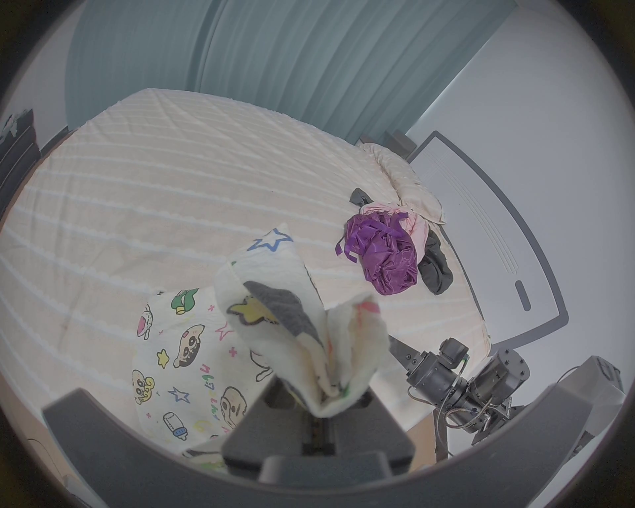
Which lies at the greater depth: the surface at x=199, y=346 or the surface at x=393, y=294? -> The surface at x=393, y=294
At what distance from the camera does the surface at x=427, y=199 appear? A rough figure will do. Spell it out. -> Eight hundred fifty millimetres
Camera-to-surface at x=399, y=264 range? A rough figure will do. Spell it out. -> Four hundred twelve millimetres
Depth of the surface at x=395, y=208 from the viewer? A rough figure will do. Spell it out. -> Five hundred thirty-eight millimetres
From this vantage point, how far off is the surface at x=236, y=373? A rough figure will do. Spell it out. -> One hundred twenty-two millimetres
